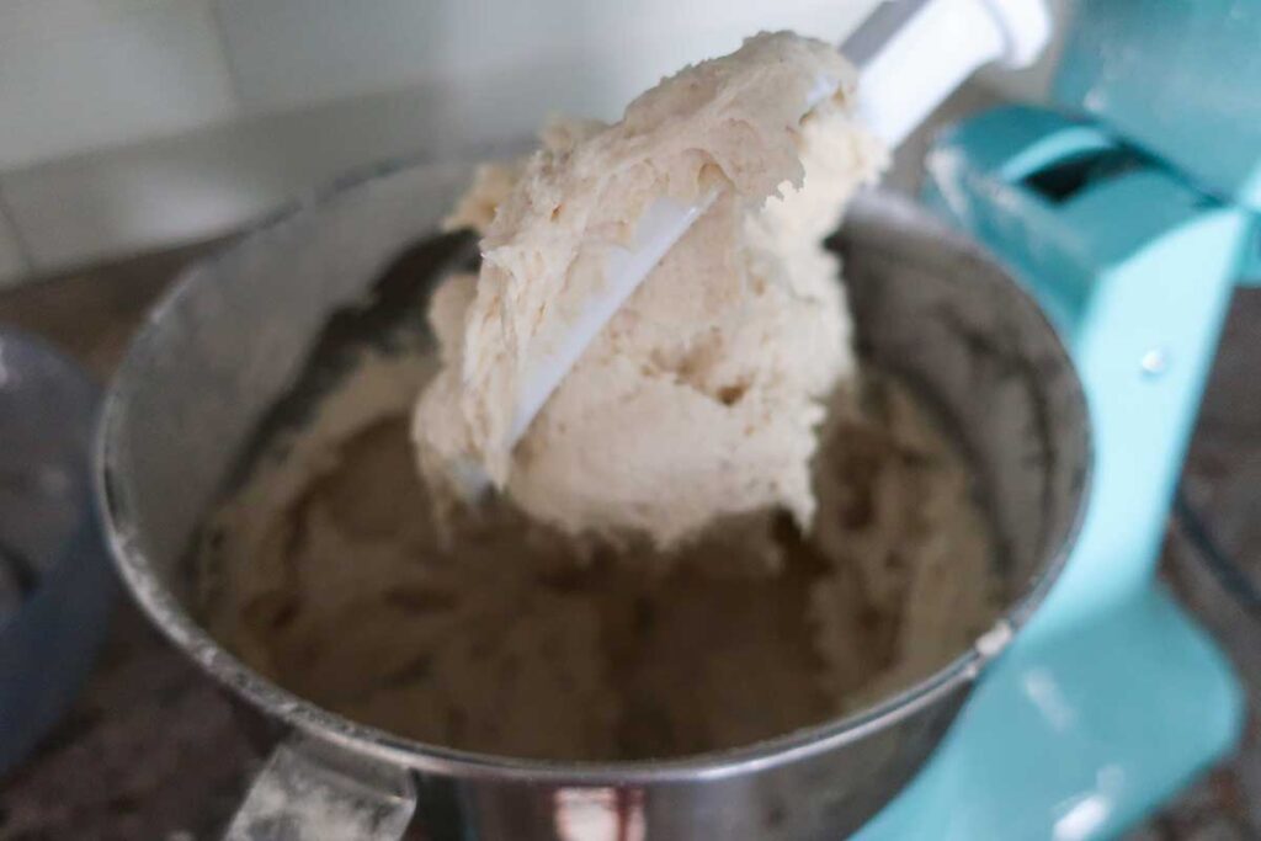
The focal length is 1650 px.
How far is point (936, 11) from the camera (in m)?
0.37
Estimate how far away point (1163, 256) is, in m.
0.38
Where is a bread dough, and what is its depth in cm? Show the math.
Position in the image: (584, 608)
Edge pixels: (206, 589), (1000, 595)
Apparent span = √((1000 − 206)² + (595 − 589)²) = 794 px
Real span ≈ 21.3 cm
Distance from the camera = focal length × real span / apparent span = 1650 × 21.3 / 794 = 44.3 cm
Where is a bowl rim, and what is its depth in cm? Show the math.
Position in the image: (523, 766)
Edge pixels: (115, 562), (1031, 607)
Apparent span = √((1031 − 115)² + (607 − 562)²) = 917 px
Real span ≈ 17.7 cm
Distance from the camera = focal length × real span / apparent span = 1650 × 17.7 / 917 = 31.8 cm
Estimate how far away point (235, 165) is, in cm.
45.9
